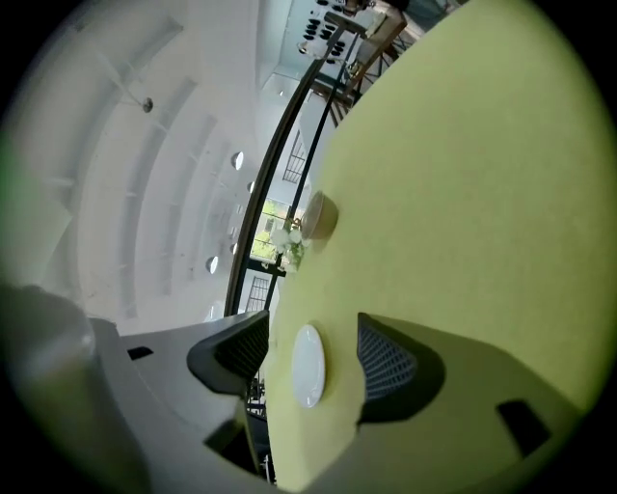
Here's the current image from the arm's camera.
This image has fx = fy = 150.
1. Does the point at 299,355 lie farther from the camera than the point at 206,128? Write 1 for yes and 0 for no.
0
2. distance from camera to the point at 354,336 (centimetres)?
16.5 centimetres.
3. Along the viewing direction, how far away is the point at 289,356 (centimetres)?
34.3 centimetres.
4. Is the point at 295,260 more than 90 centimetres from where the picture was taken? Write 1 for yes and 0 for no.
0
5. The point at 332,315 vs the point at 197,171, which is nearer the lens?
The point at 332,315.
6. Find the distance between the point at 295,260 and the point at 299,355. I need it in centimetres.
27.4 centimetres.
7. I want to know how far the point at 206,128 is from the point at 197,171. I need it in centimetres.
120.1 centimetres.
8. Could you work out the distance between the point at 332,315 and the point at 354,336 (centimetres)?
6.4 centimetres.
